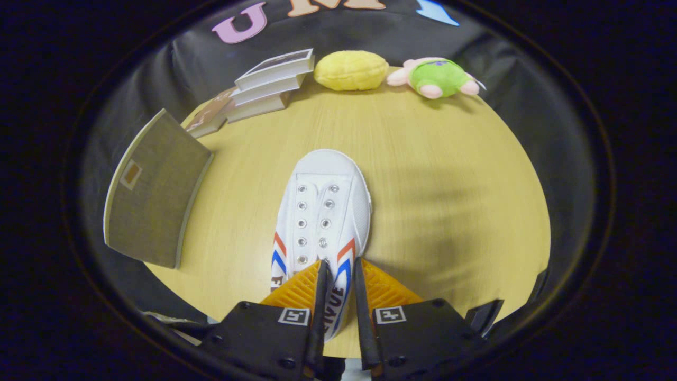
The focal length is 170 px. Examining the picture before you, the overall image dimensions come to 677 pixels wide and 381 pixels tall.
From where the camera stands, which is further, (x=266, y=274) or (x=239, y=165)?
(x=239, y=165)

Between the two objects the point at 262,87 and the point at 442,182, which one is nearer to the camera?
the point at 442,182

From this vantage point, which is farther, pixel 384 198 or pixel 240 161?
pixel 240 161

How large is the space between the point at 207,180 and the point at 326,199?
0.908 feet

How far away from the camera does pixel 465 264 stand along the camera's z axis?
0.16m

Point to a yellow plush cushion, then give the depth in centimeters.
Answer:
[350,70], 25.4 centimeters

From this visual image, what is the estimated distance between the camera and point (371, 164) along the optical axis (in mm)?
233

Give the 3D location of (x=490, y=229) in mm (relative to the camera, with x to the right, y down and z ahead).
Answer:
(203, 51, 171)

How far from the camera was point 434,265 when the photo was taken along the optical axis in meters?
0.17

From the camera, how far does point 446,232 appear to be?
18.2 centimetres

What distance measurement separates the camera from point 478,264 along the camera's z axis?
154 mm

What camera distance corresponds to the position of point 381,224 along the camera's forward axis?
197mm

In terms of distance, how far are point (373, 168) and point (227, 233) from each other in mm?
242

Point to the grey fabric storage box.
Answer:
[153,190]

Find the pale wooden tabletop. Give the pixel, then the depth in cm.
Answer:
(449, 174), 21.1 cm

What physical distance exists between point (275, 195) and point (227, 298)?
0.667 ft

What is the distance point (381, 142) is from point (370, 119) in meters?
0.06

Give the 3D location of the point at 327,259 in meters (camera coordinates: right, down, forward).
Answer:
(-0.014, 0.064, 0.147)

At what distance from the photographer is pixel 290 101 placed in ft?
1.08

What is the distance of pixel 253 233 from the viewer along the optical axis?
0.689 ft
